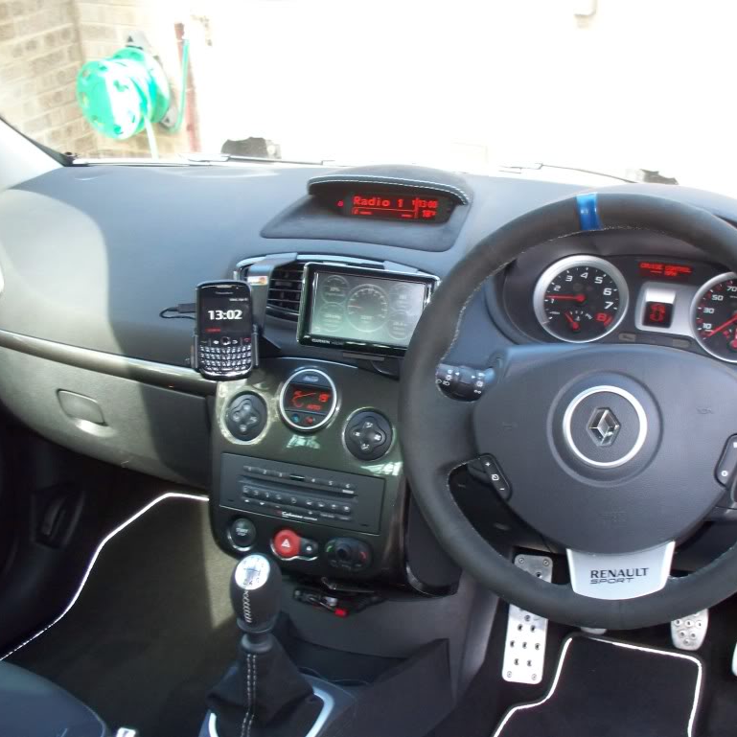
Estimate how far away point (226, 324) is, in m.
1.115
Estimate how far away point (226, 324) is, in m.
1.099
